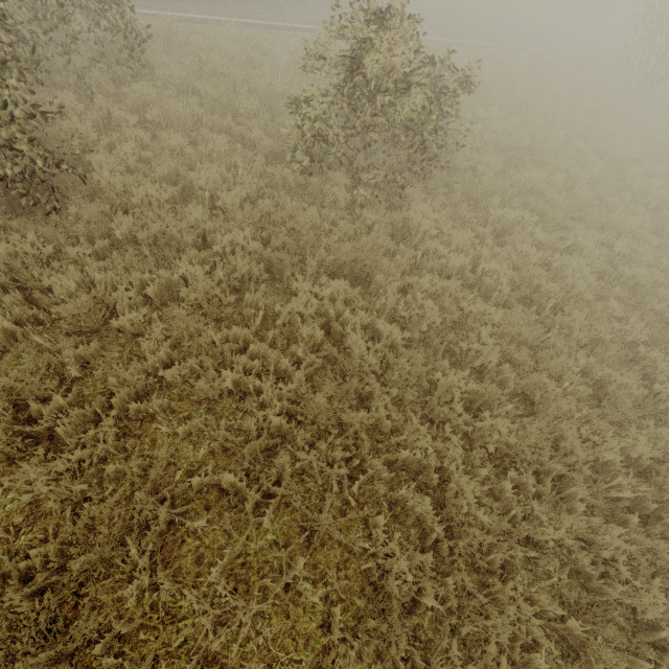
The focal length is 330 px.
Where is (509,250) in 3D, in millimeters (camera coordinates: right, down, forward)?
(3484, -1674, 6656)

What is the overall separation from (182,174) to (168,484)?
207 inches

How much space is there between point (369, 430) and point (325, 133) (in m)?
5.20

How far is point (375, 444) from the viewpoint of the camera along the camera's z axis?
13.4 ft

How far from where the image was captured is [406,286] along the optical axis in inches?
221

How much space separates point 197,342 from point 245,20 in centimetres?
1331

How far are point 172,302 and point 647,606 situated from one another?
19.7 ft

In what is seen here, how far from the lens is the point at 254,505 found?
11.3ft

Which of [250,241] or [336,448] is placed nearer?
[336,448]

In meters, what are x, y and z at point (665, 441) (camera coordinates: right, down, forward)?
(4.42, 1.43, 4.46)

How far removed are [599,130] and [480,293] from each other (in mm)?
11666

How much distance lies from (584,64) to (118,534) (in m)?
27.2

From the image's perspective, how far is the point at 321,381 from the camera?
175 inches

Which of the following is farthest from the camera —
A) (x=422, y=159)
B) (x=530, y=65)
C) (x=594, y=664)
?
(x=530, y=65)

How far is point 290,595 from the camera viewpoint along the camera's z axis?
2.96 metres

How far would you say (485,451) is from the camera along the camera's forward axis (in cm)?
427

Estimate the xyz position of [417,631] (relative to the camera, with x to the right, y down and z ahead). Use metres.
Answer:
(0.77, 2.76, 3.11)

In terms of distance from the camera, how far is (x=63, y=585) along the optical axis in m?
2.82

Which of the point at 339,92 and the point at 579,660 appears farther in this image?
the point at 339,92

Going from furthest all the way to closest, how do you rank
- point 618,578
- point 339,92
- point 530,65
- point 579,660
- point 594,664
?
point 530,65 > point 339,92 > point 618,578 > point 579,660 > point 594,664

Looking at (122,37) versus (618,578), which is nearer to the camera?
(618,578)

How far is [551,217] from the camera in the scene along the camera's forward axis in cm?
736

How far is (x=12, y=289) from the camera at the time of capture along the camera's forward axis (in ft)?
13.7
